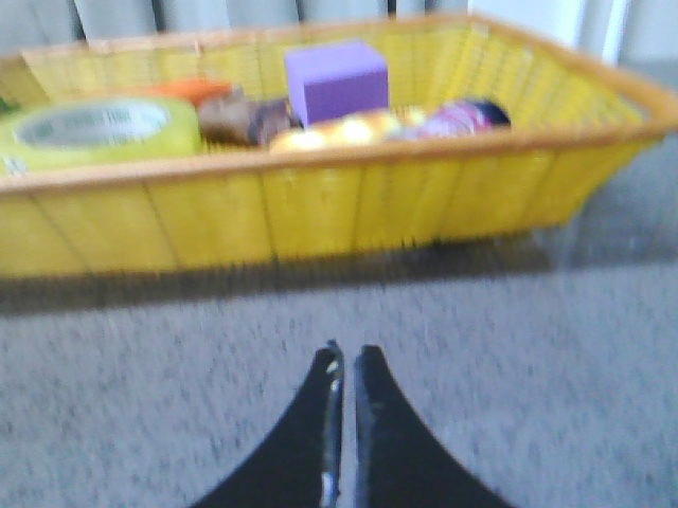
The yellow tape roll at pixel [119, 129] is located 281 millimetres from the end effector's fingertips.
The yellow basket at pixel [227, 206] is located 123 millimetres from the end effector's fingertips.
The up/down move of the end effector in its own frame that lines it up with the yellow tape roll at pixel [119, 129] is 22 millimetres up.
